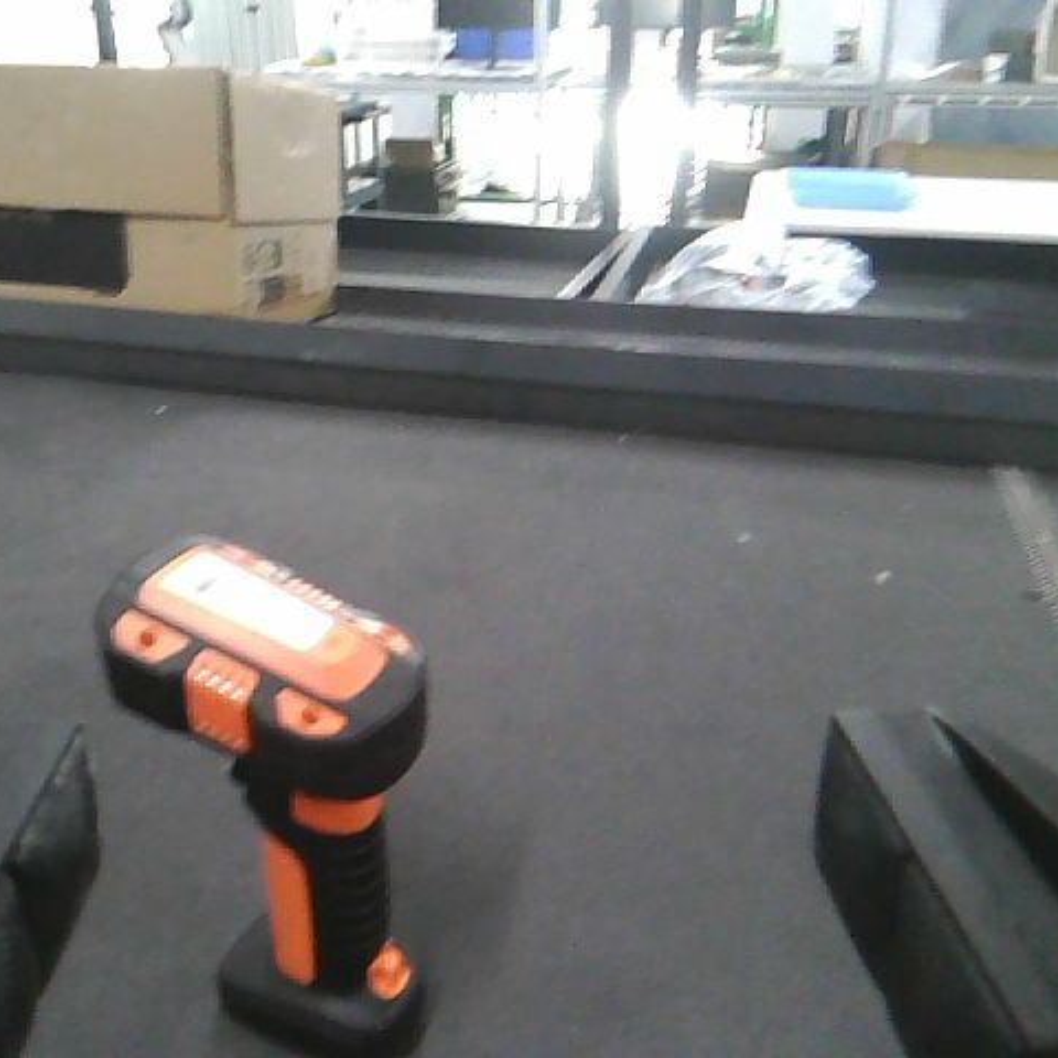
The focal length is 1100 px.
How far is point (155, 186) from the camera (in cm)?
102.2
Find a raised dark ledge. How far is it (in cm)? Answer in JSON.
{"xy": [622, 375], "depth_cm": 93.3}
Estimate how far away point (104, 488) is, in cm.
86.6
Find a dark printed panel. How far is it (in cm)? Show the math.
Pixel: (20, 247)
Edge pixels: (16, 280), (20, 210)
Span in the image = √((20 − 16)² + (280 − 210)²) = 70 px
Actual span ≈ 7.0 cm
Distance from the camera = focal length × actual span / span in the image = 1100 × 7.0 / 70 = 110.0 cm
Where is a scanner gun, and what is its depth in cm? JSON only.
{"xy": [294, 752], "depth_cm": 33.4}
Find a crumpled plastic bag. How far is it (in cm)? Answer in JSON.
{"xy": [754, 265], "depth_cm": 156.2}
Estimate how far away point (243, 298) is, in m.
1.066
